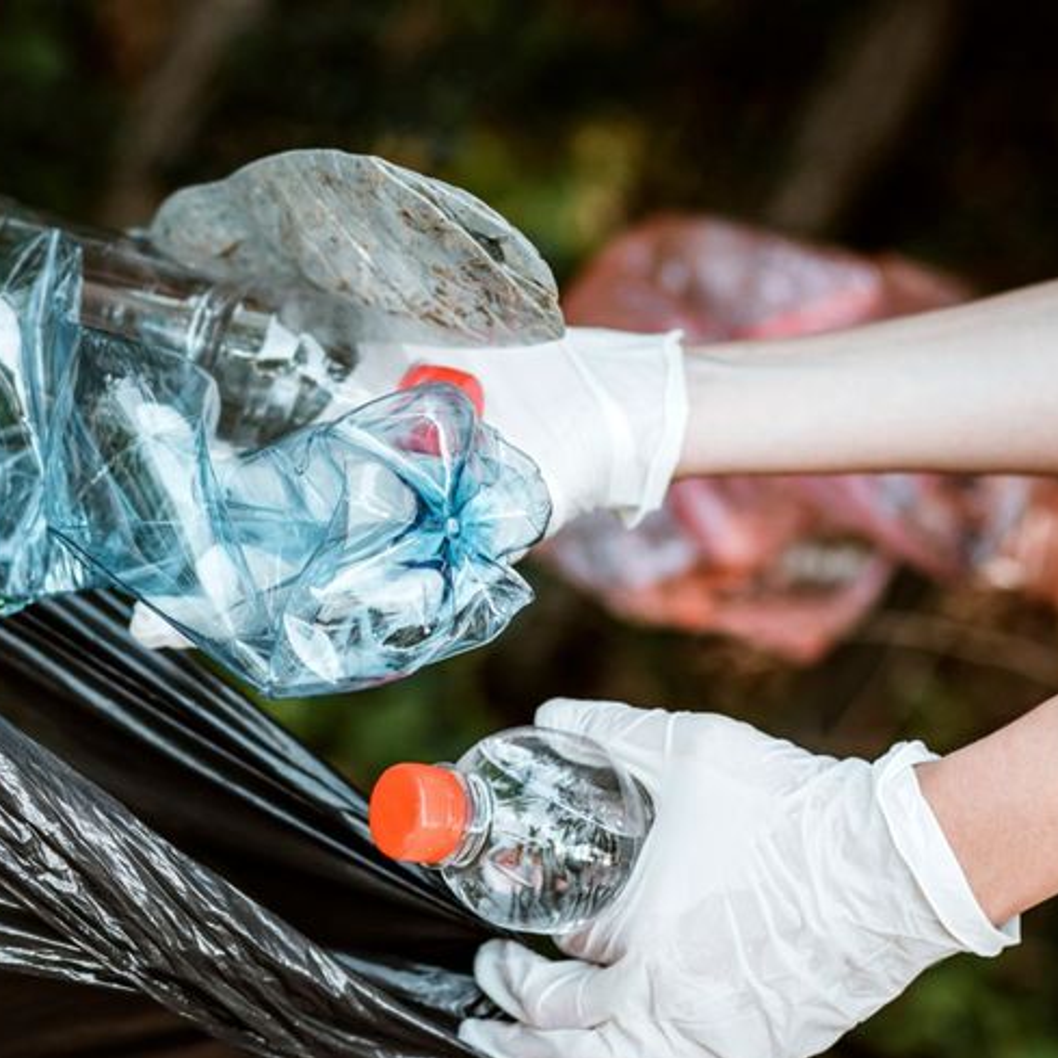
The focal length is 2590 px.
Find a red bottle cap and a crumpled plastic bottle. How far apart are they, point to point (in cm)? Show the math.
Red bottle cap: at (418, 812), depth: about 74.0 cm
Crumpled plastic bottle: at (152, 490), depth: about 79.0 cm
Gap in the image plane: about 12.4 cm
Depth gap = 79.0 - 74.0 = 5.0 cm
Distance = sqrt(gap in the image plane^2 + depth gap^2) = sqrt(12.4^2 + 5.0^2) = 13.4 cm
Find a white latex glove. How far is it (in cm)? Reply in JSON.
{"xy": [546, 418], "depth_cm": 85.8}
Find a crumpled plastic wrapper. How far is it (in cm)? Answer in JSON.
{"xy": [795, 522], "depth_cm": 133.7}
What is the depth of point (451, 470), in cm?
77.1
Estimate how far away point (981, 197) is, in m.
1.79
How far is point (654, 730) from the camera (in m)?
0.82
